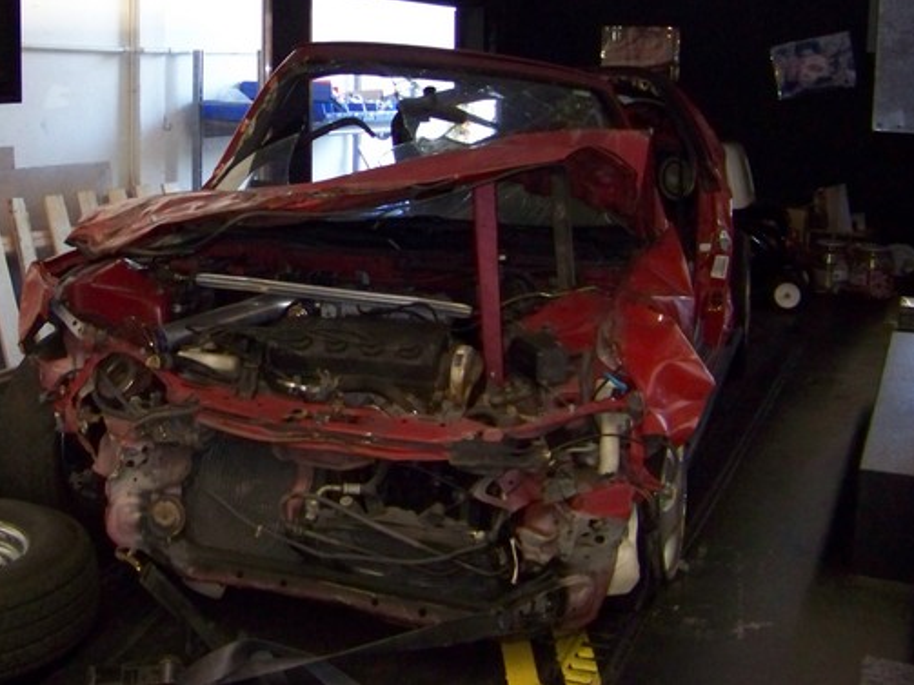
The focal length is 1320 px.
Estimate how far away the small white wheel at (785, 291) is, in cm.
685.0
